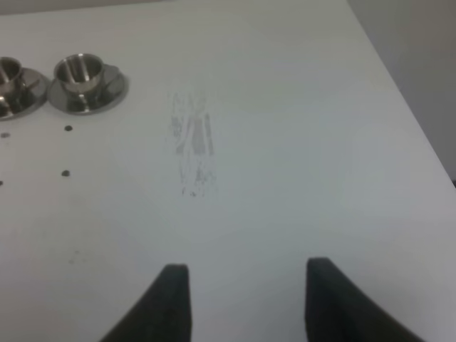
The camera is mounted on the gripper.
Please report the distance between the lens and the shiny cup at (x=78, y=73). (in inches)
The shiny cup at (x=78, y=73) appears at a camera distance of 21.0 in.

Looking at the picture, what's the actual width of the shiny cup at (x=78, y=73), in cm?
Edge to edge, the shiny cup at (x=78, y=73) spans 5.6 cm.

